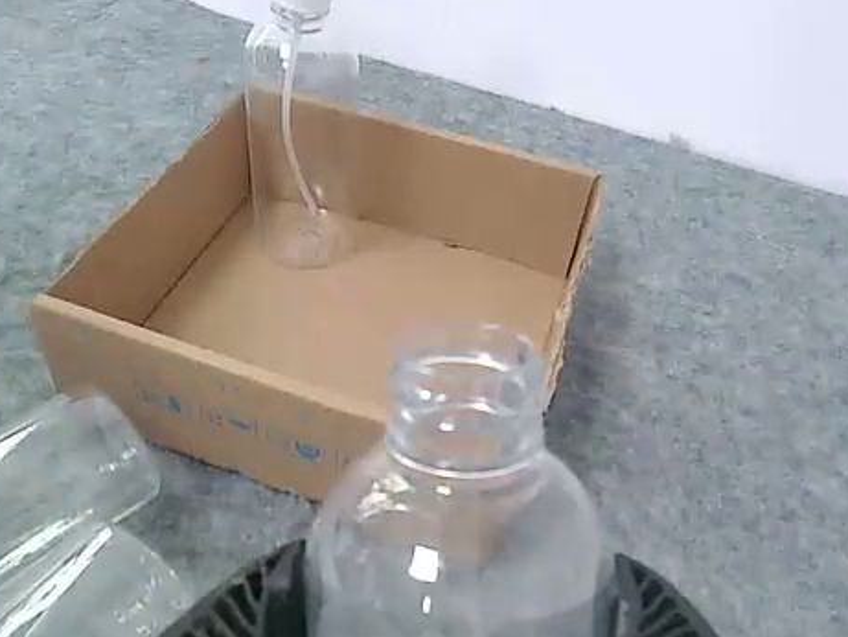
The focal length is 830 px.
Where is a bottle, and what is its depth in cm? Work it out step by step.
Position in the image: (458, 566)
Opposite edges: (308, 586), (611, 586)
Span in pixels = 611 - 308 = 303 px
True span ≈ 4.5 cm
Distance from the camera = focal length × true span / span in pixels = 830 × 4.5 / 303 = 12.3 cm
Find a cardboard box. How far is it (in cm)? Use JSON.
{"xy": [205, 359], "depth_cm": 25.2}
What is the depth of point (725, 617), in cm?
26.2
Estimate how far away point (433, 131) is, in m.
0.345
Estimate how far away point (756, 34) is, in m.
0.425
